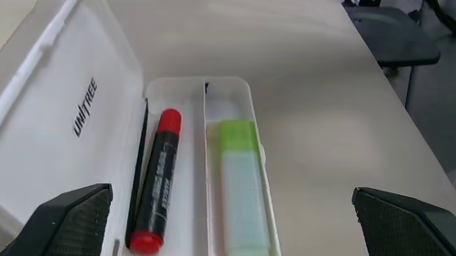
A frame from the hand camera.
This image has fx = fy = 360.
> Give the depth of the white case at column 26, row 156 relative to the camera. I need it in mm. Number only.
150
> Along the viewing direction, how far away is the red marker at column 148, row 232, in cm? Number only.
19.2
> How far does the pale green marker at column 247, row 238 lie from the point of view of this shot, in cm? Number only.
20.1
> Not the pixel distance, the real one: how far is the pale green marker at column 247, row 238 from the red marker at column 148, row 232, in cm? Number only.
5.5
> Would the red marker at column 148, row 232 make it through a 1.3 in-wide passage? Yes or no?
Yes
